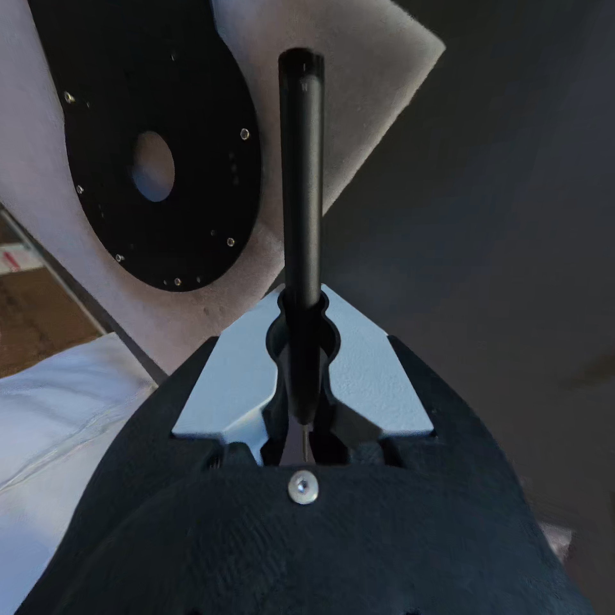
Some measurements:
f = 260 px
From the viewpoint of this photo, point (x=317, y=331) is 12.1 cm away.
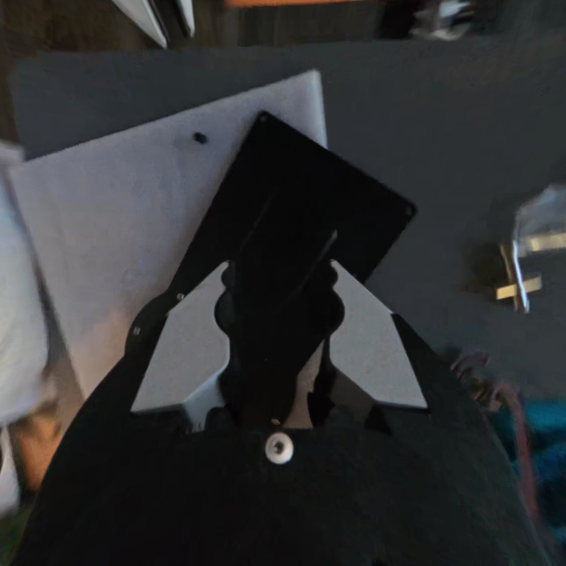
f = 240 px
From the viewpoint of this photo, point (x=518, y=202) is 15.4 cm away.
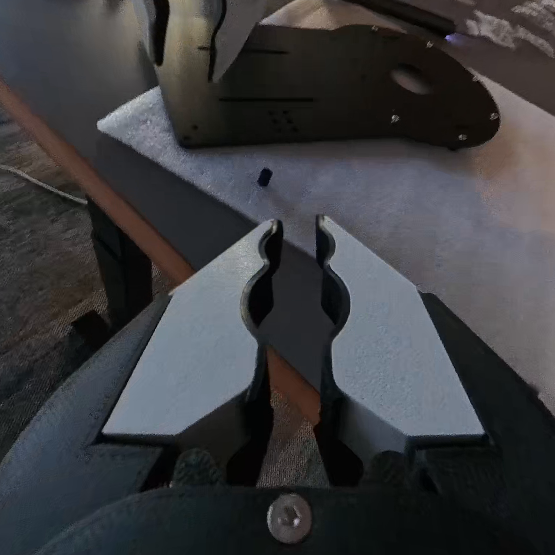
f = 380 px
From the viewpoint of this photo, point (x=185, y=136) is 20.5 cm away.
